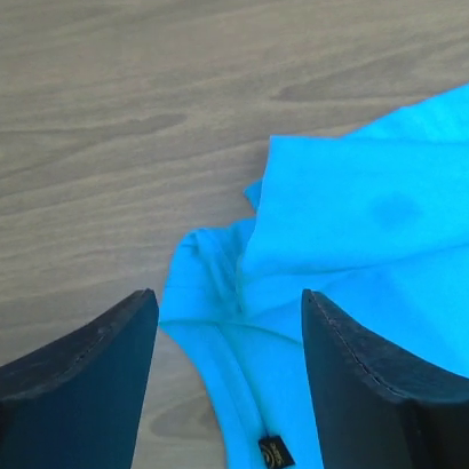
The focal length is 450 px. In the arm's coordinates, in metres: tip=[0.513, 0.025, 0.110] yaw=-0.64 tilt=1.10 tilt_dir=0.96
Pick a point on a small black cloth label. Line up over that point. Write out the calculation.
Small black cloth label: pixel (277, 455)
Spot straight below the gripper: (244, 313)
Offset right in the picture ≈ 0.015 m
Offset up in the picture ≈ -0.069 m
Picture right, in the arm's axes = (cos(yaw), sin(yaw)) = (cos(-0.64), sin(-0.64)) = (0.802, -0.597)
Picture up, in the arm's axes = (-sin(yaw), cos(yaw)) = (0.597, 0.802)
Move = offset right × picture right + offset up × picture up = 0.015 × (0.802, -0.597) + (-0.069) × (0.597, 0.802) = (-0.029, -0.064) m
New position = tip + move = (0.513, 0.025) + (-0.029, -0.064) = (0.484, -0.039) m
Length of the move = √((-0.029)² + (-0.064)²) = 0.070 m
Lined up before the move (within 0.02 m)? 0.070 ≥ 0.02, so no
